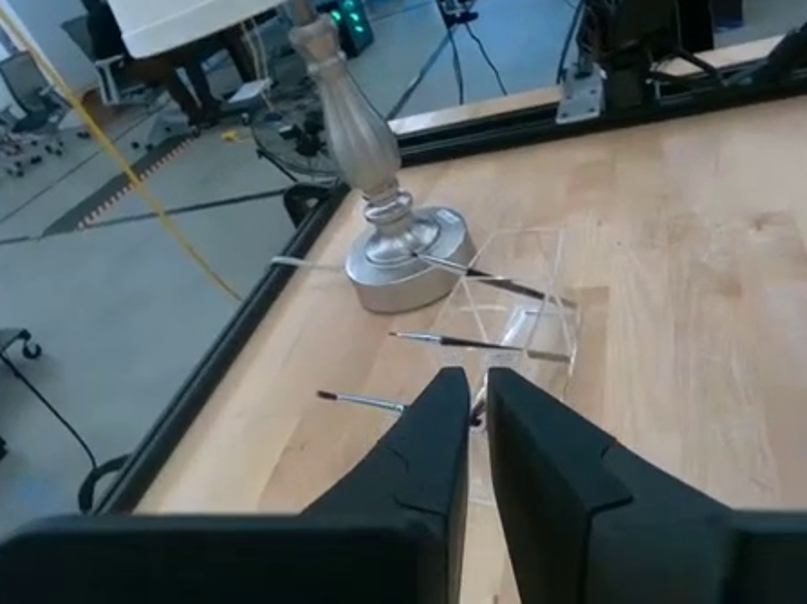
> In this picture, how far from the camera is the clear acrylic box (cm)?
45.9 centimeters
